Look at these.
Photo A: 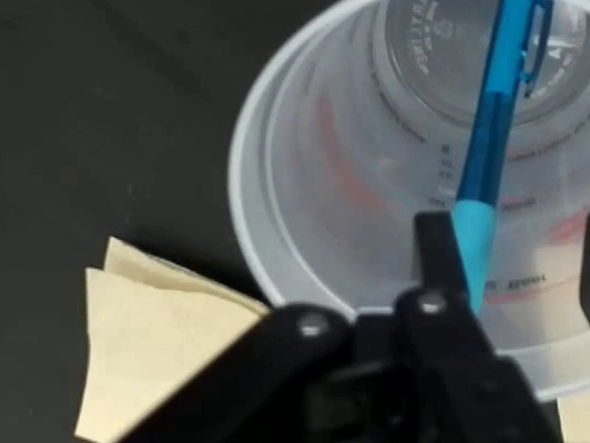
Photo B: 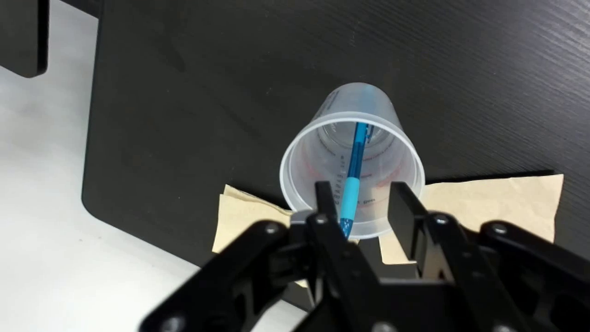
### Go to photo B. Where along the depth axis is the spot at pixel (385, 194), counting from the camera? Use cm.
About 25.8 centimeters.

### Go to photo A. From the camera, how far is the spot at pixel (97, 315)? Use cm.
About 34.3 centimeters.

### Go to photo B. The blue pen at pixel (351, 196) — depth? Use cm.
About 23.7 centimeters.

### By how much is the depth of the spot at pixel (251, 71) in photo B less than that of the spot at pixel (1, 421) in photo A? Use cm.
8.1 centimeters.

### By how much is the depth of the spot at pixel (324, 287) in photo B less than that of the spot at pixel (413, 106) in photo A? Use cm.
11.6 centimeters.

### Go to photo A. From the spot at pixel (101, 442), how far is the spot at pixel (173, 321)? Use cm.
About 8.7 centimeters.

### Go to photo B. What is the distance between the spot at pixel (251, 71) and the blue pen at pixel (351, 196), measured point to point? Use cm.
About 15.6 centimeters.

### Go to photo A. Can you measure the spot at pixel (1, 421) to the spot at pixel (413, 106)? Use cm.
About 27.4 centimeters.

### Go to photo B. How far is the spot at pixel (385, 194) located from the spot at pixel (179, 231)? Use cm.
About 28.9 centimeters.

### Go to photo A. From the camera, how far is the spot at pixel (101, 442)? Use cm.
About 38.3 centimeters.

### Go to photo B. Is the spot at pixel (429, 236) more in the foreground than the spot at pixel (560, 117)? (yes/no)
Yes.

